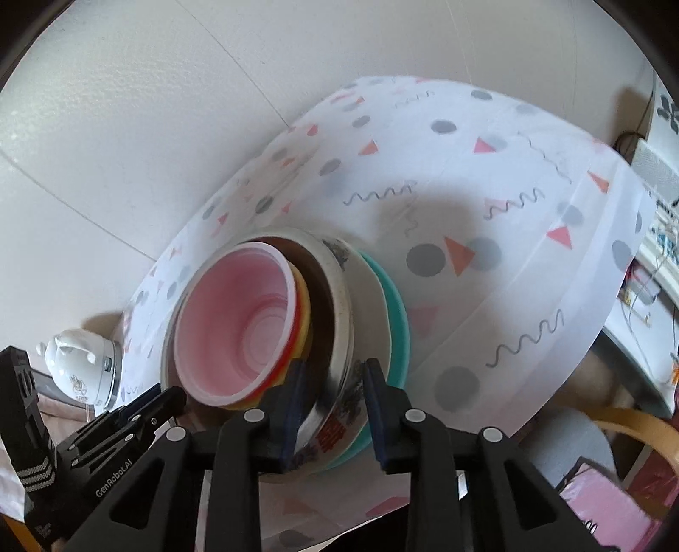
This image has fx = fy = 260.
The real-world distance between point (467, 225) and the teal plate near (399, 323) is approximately 104 millimetres.
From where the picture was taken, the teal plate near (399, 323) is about 159 millimetres away.
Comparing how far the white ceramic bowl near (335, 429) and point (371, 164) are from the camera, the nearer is the white ceramic bowl near (335, 429).
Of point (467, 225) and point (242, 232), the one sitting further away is point (242, 232).
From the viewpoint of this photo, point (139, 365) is 330 millimetres away.
